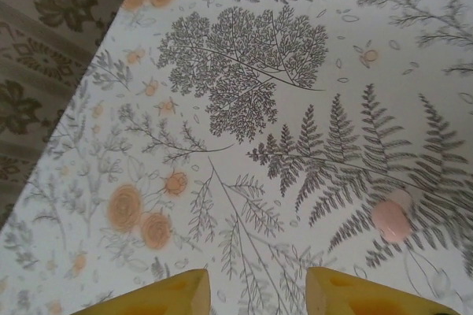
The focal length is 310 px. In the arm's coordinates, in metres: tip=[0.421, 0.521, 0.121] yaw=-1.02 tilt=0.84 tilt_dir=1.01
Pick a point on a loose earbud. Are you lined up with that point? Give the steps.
Loose earbud: pixel (391, 219)
Where the gripper would land, going straight down: (329, 269)
Gap right in the image ≈ 0.037 m
Gap up in the image ≈ 0.026 m
Image right, in the arm's axes = (cos(yaw), sin(yaw)) = (cos(-1.02), sin(-1.02)) = (0.523, -0.852)
Image up, in the arm's axes = (-sin(yaw), cos(yaw)) = (0.852, 0.523)
Move = gap right · image right + gap up · image up = 0.037 · (0.523, -0.852) + 0.026 · (0.852, 0.523) = (0.042, -0.018) m
New position = tip + move = (0.421, 0.521) + (0.042, -0.018) = (0.463, 0.503) m
Distance to move = √(0.042² + (-0.018)²) = 0.046 m
Lined up (within 0.02 m)? 0.046 ≥ 0.02, so no
